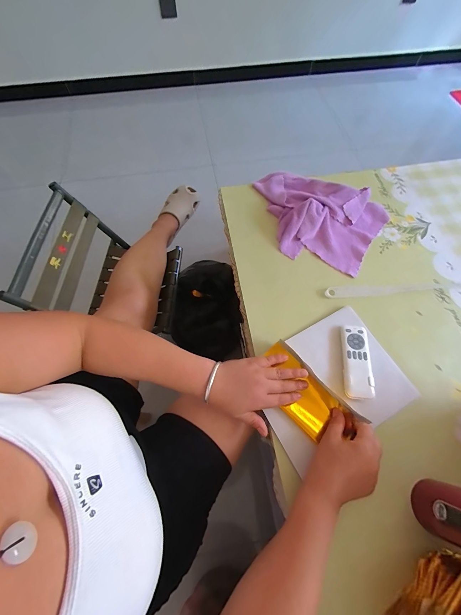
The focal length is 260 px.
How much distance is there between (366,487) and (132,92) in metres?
2.069

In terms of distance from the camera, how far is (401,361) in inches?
18.44

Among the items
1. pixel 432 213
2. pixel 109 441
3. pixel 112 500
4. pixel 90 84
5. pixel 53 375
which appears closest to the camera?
pixel 112 500

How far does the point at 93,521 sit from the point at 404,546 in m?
0.411

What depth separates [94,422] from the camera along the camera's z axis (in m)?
0.292

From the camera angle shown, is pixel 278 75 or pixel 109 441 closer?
pixel 109 441

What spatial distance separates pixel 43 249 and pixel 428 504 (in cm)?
86.4

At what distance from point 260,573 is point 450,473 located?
314 mm

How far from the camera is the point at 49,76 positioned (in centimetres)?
128.8

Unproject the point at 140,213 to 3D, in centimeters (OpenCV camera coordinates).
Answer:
(-53.5, -56.1, 152.0)

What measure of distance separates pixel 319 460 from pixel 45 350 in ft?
1.235

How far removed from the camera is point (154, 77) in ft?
5.100

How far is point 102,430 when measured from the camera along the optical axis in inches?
11.61

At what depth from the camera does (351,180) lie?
2.121 ft

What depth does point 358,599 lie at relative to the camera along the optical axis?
34.4 cm

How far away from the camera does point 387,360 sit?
0.451 metres

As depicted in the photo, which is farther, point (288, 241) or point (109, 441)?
point (288, 241)

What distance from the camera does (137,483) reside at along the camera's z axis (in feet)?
0.983

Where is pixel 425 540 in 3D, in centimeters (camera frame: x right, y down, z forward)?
(26.9, 32.1, 35.1)

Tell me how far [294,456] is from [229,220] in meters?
0.485

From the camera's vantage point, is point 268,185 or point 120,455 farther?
point 268,185

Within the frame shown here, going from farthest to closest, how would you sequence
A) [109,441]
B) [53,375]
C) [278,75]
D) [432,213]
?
[278,75] > [432,213] > [53,375] > [109,441]

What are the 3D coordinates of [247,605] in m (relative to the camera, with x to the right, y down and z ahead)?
(0.019, 0.327, 0.281)
